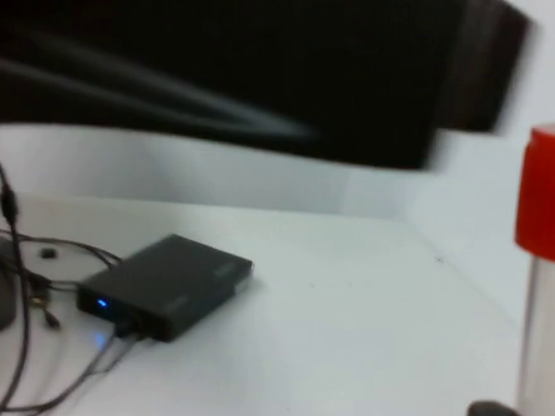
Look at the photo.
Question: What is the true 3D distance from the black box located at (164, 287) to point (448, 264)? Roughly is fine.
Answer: That's roughly 39 cm.

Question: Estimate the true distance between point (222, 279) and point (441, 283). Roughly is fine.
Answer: Around 28 cm, point to point.

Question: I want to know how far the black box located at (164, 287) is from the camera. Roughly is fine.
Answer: It's about 68 cm away.

